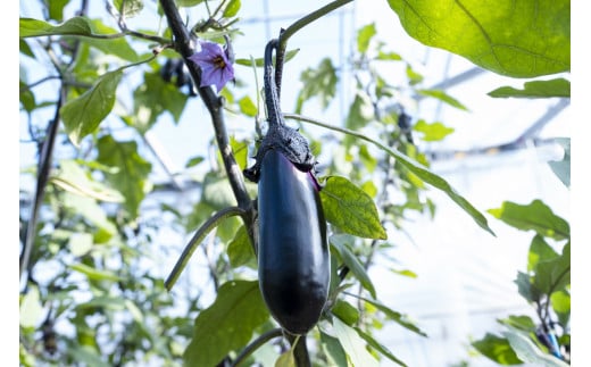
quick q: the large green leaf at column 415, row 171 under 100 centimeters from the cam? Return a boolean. True
